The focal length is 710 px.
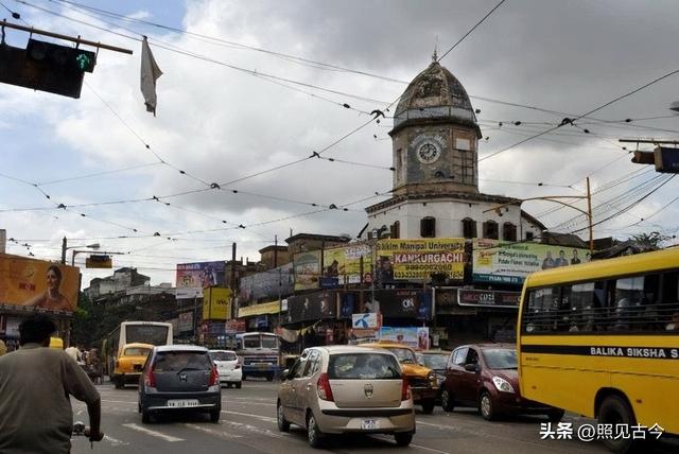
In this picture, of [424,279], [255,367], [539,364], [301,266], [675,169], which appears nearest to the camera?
[539,364]

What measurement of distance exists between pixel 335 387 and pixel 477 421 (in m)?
5.60

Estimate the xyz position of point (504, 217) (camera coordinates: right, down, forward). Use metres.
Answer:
(12.67, -0.69, 54.25)

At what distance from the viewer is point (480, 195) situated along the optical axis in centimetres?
5303

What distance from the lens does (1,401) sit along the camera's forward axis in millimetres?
4422

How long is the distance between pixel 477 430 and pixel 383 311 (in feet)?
104

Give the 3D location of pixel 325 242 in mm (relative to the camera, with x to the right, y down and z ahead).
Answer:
(-1501, 1612, 74062)

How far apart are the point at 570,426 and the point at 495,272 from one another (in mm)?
34743

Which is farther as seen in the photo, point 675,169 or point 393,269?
point 393,269

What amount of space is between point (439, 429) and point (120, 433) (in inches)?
239

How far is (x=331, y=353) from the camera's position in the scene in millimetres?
11414

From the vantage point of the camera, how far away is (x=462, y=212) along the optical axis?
52.4 m

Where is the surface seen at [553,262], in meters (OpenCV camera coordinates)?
(14.99, 2.49, 49.53)

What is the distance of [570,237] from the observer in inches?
2744

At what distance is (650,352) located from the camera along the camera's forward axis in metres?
9.70

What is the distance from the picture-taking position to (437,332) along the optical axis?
149 feet

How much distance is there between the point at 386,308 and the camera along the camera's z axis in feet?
148

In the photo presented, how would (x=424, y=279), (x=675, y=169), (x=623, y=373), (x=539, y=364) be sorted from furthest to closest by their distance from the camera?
1. (x=424, y=279)
2. (x=675, y=169)
3. (x=539, y=364)
4. (x=623, y=373)

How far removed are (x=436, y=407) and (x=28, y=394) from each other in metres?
16.5

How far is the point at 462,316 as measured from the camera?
154 ft

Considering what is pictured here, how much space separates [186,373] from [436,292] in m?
31.9

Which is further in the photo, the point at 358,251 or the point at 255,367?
the point at 358,251

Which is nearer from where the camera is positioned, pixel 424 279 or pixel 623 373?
pixel 623 373
